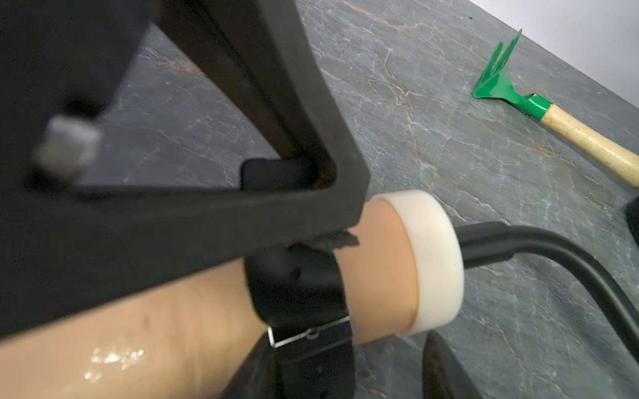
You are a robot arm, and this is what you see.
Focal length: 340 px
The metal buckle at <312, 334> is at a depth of 90mm.
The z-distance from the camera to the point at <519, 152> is 246mm.
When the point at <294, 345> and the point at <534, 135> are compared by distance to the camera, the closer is the point at <294, 345>.
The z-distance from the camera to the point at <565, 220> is 218mm.
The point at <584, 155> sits 267mm from the camera.
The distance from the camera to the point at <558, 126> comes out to 258mm.
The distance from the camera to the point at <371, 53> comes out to 267mm.
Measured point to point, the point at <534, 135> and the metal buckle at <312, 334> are 265mm apart.
